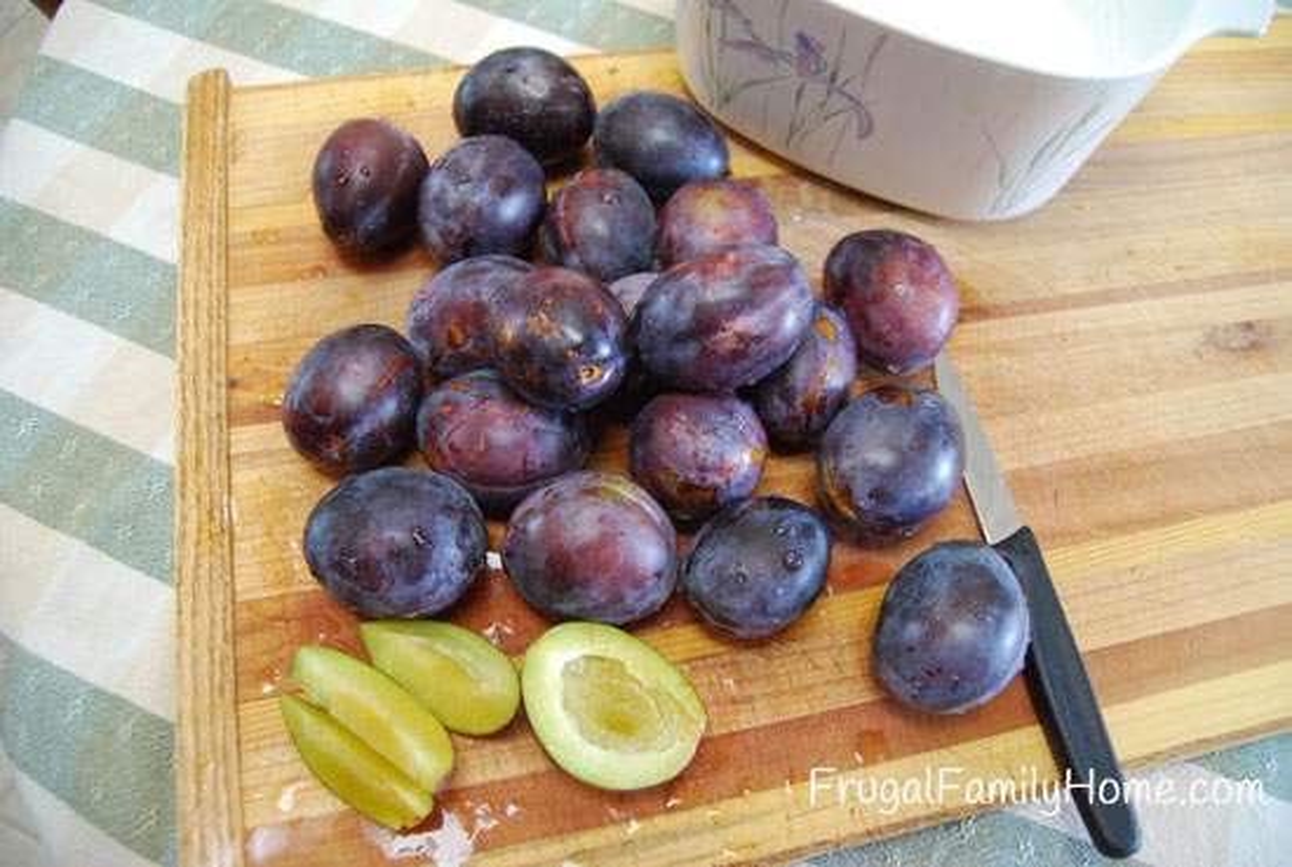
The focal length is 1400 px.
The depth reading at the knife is four hundred forty-five millimetres.
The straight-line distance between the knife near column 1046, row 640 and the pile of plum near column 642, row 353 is one hundred fifty-seven millimetres.
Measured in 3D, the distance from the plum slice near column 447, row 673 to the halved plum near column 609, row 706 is fifty millimetres.
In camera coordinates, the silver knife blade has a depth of four hundred eighty-two millimetres.
